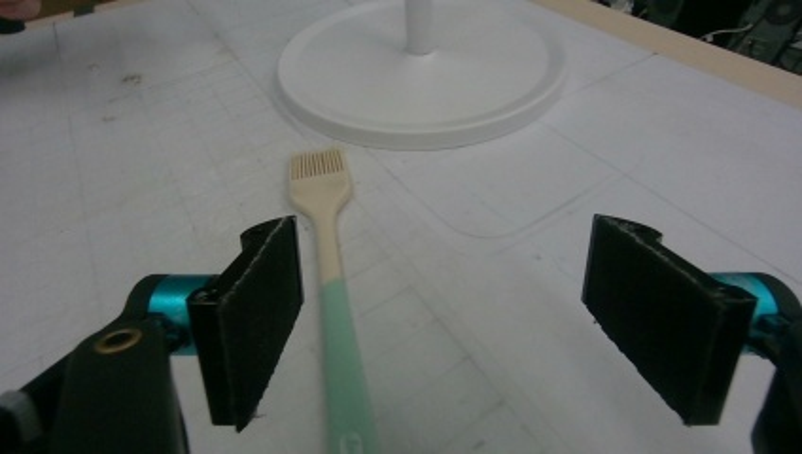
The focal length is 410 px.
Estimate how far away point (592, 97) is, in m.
0.268
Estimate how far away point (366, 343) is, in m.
0.162
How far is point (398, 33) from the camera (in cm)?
32.3
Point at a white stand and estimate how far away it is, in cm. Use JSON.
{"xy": [418, 74], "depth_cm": 27.9}
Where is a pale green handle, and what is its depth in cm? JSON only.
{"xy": [352, 428], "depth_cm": 13.6}
